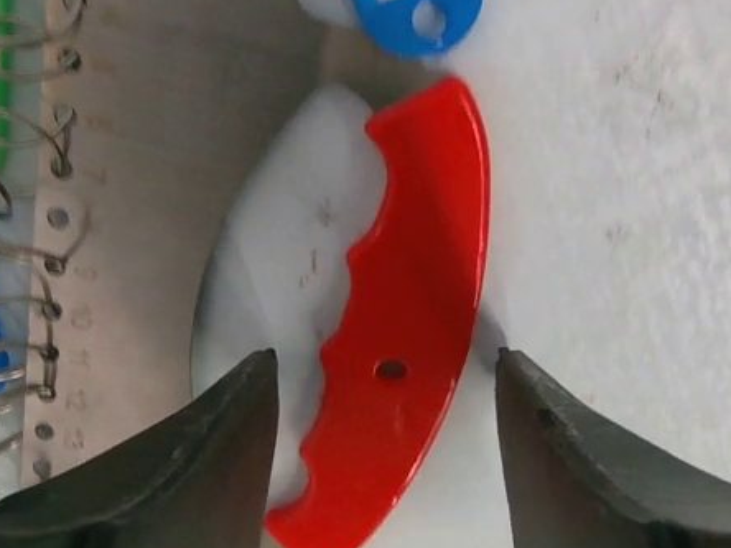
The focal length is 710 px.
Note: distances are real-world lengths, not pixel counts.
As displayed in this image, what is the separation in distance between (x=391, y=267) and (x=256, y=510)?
51mm

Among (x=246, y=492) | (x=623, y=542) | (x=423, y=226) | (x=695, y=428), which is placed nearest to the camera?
(x=623, y=542)

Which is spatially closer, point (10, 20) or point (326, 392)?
point (10, 20)

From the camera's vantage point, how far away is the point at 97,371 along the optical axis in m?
0.16

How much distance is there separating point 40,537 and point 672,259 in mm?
126

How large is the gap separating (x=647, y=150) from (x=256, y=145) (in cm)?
7.4

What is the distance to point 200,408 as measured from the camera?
0.353 feet

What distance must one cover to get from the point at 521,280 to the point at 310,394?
0.05 meters

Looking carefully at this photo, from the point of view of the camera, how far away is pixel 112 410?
16.0 centimetres

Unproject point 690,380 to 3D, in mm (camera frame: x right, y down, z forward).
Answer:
(71, 23, 151)

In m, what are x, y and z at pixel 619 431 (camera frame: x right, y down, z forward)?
(0.035, 0.022, 0.097)

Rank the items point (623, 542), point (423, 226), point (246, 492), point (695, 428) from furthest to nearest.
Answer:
point (695, 428)
point (423, 226)
point (246, 492)
point (623, 542)

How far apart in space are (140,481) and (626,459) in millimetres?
58

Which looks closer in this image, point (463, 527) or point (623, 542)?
point (623, 542)

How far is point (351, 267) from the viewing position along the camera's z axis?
14.0 cm

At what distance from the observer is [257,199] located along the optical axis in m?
0.14

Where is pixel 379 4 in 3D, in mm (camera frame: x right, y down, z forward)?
(3, -47, 122)

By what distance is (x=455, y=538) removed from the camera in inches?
6.72

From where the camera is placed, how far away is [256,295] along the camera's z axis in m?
0.15

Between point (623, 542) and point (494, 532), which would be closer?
point (623, 542)

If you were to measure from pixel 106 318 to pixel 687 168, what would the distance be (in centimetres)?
12.1

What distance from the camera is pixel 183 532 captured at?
0.08 metres

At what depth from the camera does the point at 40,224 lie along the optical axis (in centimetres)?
14.3
